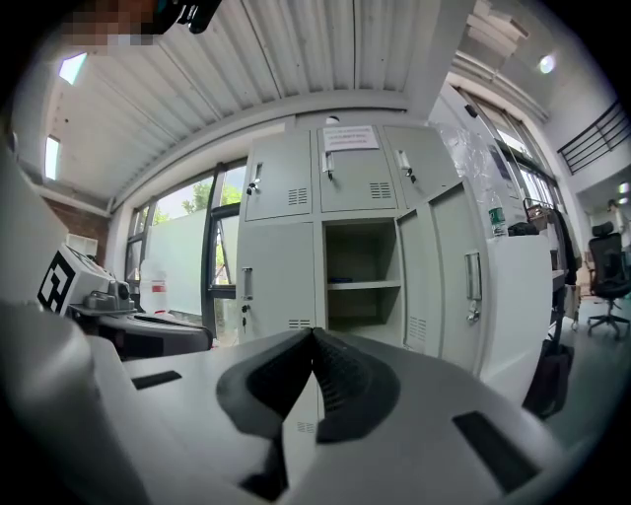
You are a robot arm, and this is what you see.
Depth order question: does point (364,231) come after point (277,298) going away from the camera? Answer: Yes.
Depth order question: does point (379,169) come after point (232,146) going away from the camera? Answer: No.
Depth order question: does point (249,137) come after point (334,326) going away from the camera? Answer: Yes.
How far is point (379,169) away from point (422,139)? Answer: 11.9 inches.
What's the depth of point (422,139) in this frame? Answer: 18.4 inches.
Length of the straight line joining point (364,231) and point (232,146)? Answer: 65.2 inches.
